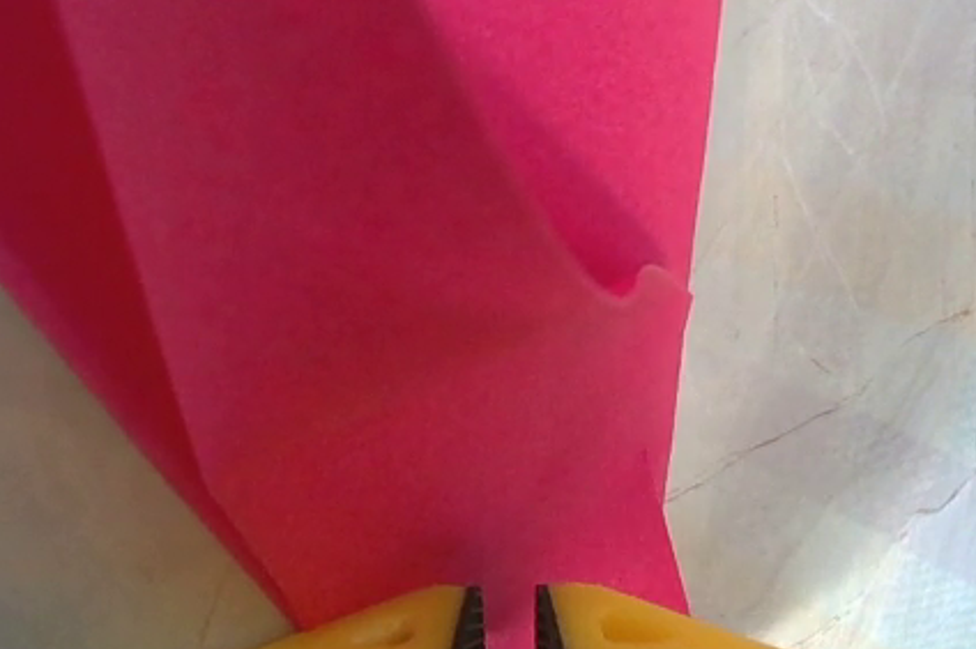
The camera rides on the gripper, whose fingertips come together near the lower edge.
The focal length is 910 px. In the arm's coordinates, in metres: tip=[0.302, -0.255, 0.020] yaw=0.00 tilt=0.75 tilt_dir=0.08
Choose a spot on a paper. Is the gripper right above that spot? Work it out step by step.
Paper: pixel (422, 192)
Where the gripper would land: (491, 616)
Error right in the image ≈ -0.007 m
Error up in the image ≈ 0.048 m
Image right, in the arm's axes = (cos(yaw), sin(yaw)) = (cos(0.00), sin(0.00)) = (1.000, 0.000)
Image up, in the arm's axes = (-sin(yaw), cos(yaw)) = (0.000, 1.000)
Move = error right × image right + error up × image up = -0.007 × (1.000, 0.000) + 0.048 × (0.000, 1.000) = (-0.007, 0.048) m
Goal = tip + move = (0.302, -0.255) + (-0.007, 0.048) = (0.295, -0.207) m
Length of the move = √((-0.007)² + 0.048²) = 0.049 m
Lined up (within 0.02 m)? 0.049 ≥ 0.02, so no
